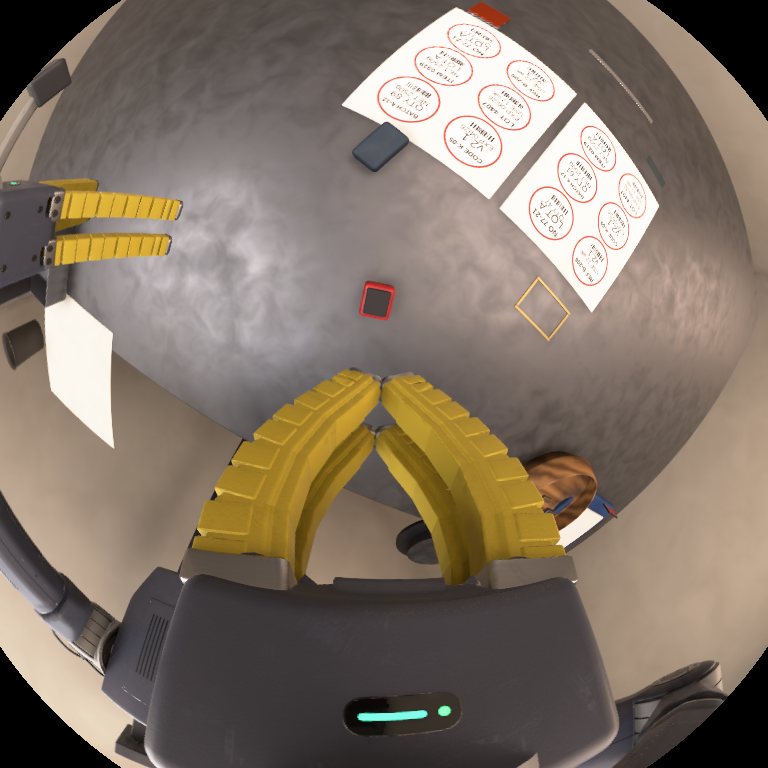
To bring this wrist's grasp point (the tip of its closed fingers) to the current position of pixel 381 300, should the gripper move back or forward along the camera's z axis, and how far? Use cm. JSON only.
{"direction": "forward", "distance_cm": 22.4}

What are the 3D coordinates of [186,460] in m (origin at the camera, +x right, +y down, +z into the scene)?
(-0.921, 0.357, 1.049)

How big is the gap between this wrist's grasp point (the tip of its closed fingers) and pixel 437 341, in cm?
31.6

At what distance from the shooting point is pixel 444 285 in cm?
39.5

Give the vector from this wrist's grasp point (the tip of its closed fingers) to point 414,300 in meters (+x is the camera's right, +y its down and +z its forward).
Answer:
(0.049, -0.139, 0.260)

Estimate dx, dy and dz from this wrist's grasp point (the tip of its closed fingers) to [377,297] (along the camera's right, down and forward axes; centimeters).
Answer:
(-0.6, -13.1, 22.2)

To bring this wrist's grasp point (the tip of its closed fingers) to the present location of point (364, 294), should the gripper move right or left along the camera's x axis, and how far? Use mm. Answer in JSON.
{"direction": "left", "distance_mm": 24}

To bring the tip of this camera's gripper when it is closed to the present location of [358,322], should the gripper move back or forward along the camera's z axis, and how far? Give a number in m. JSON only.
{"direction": "forward", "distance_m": 0.274}

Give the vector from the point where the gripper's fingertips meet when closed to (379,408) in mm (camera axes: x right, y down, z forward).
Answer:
(-5, 29, 349)

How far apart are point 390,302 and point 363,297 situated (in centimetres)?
3.8

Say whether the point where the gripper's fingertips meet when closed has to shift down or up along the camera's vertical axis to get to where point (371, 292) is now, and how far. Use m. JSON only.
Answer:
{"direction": "up", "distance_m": 0.137}

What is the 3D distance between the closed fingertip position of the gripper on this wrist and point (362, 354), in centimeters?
30.8

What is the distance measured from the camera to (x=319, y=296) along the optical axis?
1.309ft

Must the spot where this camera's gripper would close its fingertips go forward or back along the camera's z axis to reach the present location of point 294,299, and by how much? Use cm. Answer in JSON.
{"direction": "forward", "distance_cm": 25.3}

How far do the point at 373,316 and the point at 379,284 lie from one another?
0.152 feet

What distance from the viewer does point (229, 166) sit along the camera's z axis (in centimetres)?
28.8

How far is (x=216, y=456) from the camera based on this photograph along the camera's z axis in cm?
118.4

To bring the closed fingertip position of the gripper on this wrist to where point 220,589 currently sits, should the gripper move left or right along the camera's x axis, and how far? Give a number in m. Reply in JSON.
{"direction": "left", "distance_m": 0.028}

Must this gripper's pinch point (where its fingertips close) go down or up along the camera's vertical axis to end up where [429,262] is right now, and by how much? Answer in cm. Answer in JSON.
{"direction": "up", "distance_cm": 19.1}
